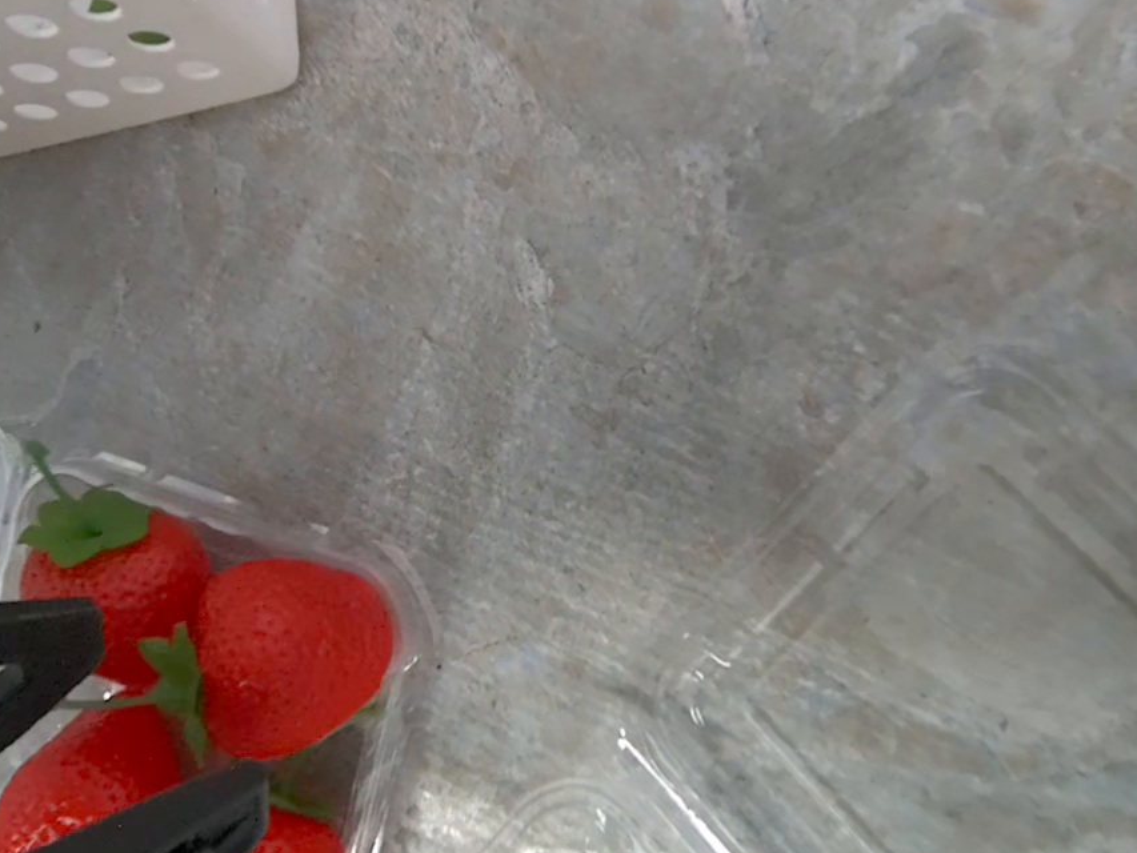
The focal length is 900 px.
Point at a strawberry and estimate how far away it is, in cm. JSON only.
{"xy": [127, 555], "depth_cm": 18.9}
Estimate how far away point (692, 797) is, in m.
0.188
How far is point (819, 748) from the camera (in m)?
0.181
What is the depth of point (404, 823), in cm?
20.4
